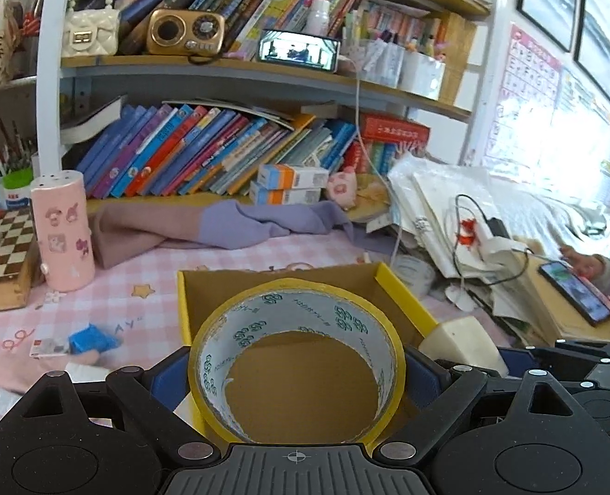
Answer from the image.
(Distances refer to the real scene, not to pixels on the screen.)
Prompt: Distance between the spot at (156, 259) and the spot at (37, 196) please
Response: The spot at (156, 259) and the spot at (37, 196) sit about 9.2 in from each other.

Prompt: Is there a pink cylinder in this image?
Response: yes

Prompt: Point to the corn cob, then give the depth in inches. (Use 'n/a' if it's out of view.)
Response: n/a

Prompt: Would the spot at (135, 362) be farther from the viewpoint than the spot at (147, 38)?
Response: no

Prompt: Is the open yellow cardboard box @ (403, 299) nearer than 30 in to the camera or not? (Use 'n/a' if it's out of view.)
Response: yes

